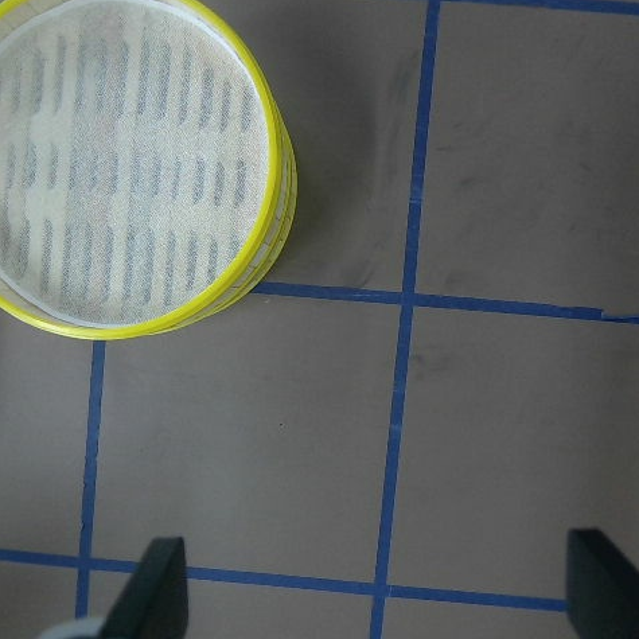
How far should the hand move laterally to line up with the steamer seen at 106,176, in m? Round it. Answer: 0.16 to the left
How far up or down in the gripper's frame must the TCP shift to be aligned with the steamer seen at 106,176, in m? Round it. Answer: 0.13 up
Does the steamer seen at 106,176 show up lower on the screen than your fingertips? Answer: no
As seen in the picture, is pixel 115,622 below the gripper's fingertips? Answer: yes
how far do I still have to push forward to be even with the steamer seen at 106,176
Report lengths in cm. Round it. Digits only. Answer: 26
